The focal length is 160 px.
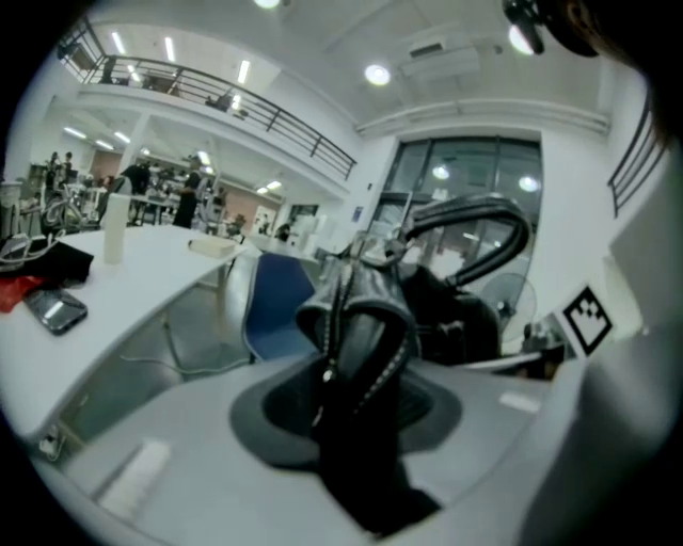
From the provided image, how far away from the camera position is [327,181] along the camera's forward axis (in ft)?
12.85

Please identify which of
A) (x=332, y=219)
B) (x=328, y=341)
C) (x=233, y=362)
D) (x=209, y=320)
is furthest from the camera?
(x=332, y=219)

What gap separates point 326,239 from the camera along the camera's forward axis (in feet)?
14.67

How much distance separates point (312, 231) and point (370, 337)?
15.995ft

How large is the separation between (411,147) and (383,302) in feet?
17.19

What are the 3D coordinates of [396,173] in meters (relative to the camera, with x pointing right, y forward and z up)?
(1.442, 3.786, 2.699)

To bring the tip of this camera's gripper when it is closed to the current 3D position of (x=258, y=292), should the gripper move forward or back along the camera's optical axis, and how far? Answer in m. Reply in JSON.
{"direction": "forward", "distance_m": 0.528}

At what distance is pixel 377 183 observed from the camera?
145.02 inches

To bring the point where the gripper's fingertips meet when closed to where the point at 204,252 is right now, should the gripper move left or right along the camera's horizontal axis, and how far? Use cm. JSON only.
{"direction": "left", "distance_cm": 57.9}

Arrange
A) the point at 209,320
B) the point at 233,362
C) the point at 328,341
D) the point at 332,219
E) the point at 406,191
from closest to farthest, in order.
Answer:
the point at 328,341 → the point at 233,362 → the point at 209,320 → the point at 406,191 → the point at 332,219

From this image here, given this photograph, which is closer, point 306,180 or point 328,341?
point 328,341

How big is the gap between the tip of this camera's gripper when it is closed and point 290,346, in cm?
74.0

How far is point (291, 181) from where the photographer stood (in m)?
4.22

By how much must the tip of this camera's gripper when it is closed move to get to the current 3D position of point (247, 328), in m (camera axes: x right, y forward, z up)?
(-0.429, 0.519, -0.191)

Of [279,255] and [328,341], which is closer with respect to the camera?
[328,341]

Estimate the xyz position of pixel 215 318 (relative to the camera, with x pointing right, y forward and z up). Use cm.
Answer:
(-116.4, 121.9, -40.9)

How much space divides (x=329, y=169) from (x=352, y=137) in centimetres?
139.2

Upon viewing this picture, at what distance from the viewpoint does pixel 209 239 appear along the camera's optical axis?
644 mm

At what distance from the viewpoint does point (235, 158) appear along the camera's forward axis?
3.26m

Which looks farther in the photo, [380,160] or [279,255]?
[380,160]

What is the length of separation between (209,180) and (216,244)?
146.41 inches

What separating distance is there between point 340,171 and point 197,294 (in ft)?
14.81

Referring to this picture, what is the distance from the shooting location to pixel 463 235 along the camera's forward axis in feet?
8.20

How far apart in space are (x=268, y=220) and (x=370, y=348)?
613.2 centimetres

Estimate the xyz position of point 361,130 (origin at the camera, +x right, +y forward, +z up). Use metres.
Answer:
(0.568, 3.926, 4.365)

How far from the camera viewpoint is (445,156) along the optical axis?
9.424ft

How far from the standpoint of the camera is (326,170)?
3.70 meters
